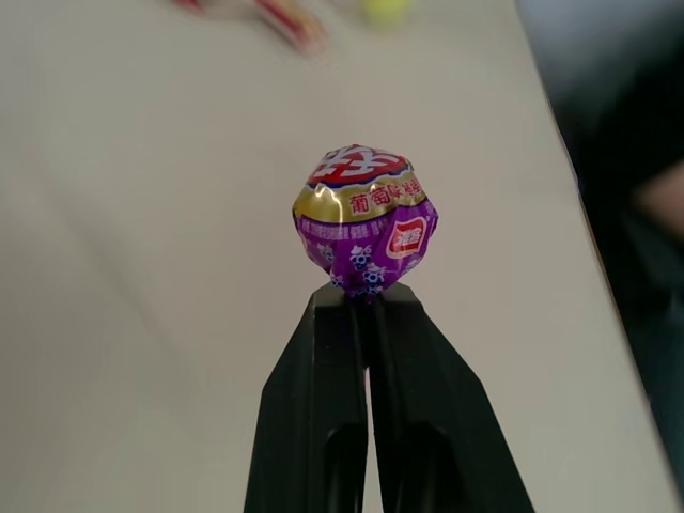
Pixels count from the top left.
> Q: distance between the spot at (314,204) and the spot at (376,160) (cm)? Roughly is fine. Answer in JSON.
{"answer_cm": 2}
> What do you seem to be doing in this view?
I seem to be picking up or holding a wrapped lollipop with my gripper.
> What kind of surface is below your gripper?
A plain, pale tabletop
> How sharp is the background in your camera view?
Blurry and out of focus
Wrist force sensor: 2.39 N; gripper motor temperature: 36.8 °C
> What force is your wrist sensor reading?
My wrist force sensor is reading 2.39 N.
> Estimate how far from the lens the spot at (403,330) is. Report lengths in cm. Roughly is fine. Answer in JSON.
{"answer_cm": 8}
